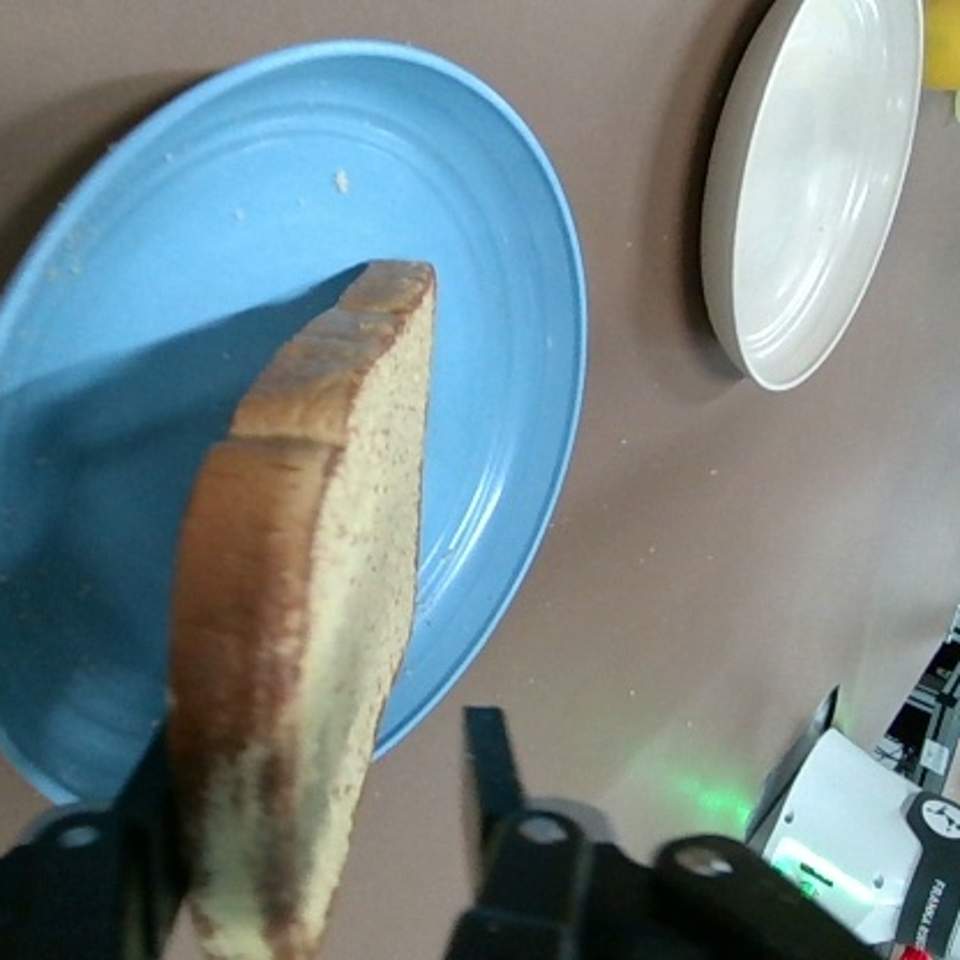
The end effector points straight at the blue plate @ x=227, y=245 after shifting one inch left and four inches up.
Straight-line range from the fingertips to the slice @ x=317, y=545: three inches.
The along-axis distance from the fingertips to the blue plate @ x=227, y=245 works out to two inches.
